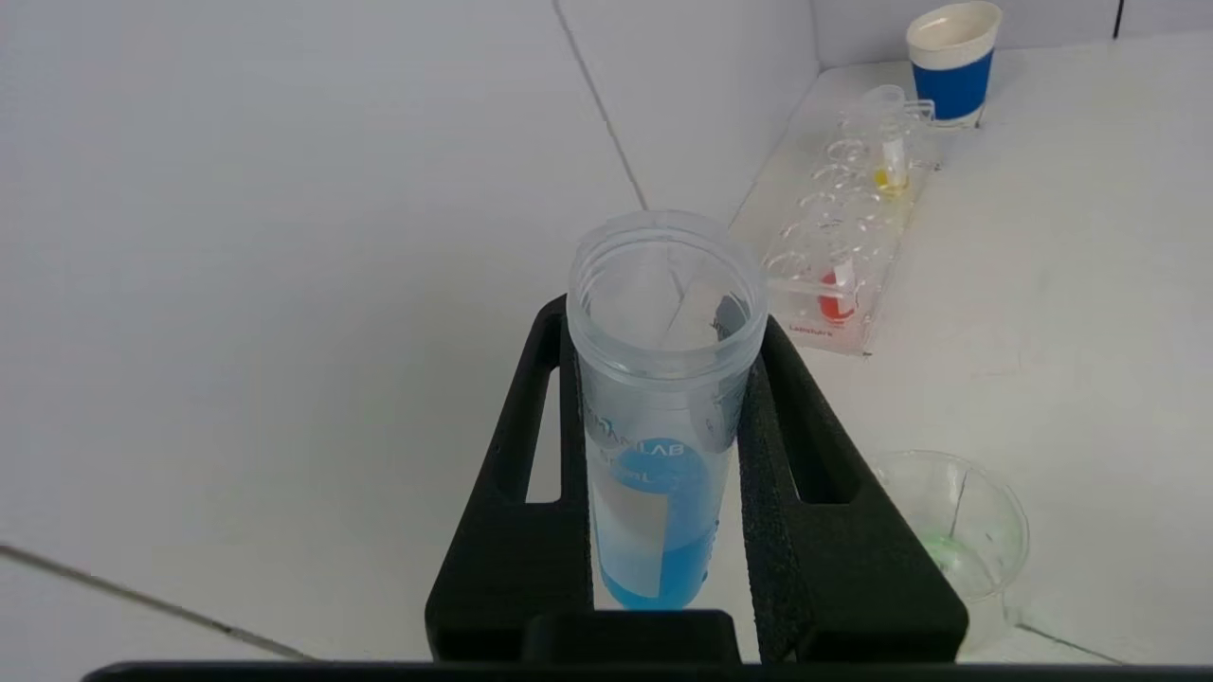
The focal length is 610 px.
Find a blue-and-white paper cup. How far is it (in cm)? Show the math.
Pixel: (953, 31)
Endpoints: (908, 51), (989, 67)
Apparent span = sqrt((989 - 908)^2 + (67 - 51)^2) = 83 px
True span: about 7.8 cm
Distance = focal length * true span / apparent span = 610 * 7.8 / 83 = 57.3 cm
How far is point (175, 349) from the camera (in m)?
0.277
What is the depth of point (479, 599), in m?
0.067
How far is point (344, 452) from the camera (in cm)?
35.6
